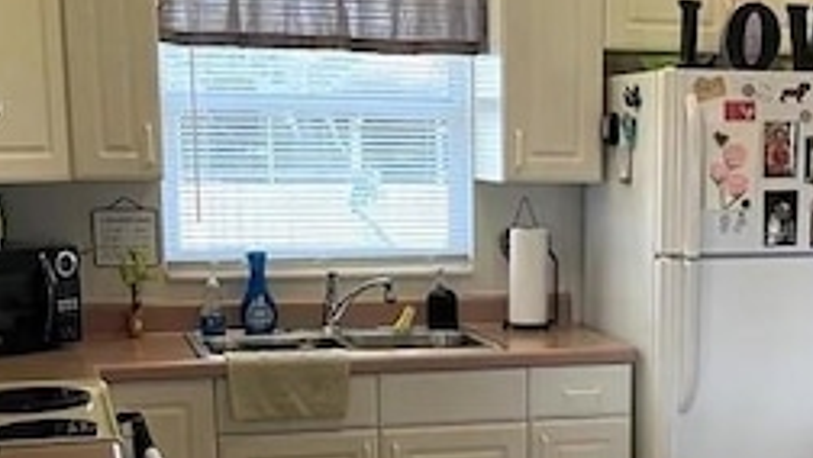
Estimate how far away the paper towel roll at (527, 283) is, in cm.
447.3
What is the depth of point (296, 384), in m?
3.852
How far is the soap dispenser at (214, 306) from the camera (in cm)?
433.2
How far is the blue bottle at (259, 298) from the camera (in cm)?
430.9
